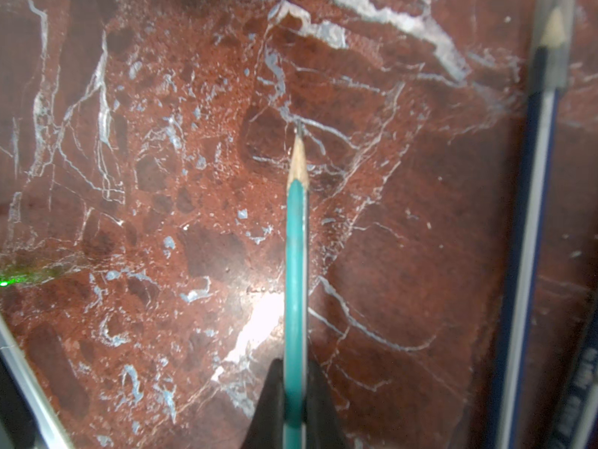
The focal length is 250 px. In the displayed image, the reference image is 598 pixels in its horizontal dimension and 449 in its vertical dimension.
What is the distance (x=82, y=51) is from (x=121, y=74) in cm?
3.0

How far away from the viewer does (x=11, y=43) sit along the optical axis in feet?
0.47

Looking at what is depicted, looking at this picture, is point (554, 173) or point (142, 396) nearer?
point (554, 173)

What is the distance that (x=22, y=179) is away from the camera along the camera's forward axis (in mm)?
136

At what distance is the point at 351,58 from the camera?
0.10 meters

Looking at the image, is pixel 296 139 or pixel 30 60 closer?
pixel 296 139

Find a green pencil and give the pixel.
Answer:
(295, 241)

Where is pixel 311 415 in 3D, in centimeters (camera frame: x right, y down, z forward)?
(0.3, 4.7, 6.7)

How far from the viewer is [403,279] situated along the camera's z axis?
0.301 ft

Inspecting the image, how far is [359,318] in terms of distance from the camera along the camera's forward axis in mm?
94

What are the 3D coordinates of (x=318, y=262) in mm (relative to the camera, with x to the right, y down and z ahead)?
(7, 14, 98)

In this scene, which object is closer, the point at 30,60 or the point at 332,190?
the point at 332,190

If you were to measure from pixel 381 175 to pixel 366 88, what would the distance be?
0.03 meters

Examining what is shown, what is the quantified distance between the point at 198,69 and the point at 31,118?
4.15 inches

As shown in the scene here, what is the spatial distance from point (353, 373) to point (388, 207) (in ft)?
0.19

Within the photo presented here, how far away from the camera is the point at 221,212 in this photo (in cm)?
10.9

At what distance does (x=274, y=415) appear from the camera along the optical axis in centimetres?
6.7

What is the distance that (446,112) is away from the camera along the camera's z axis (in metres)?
0.09
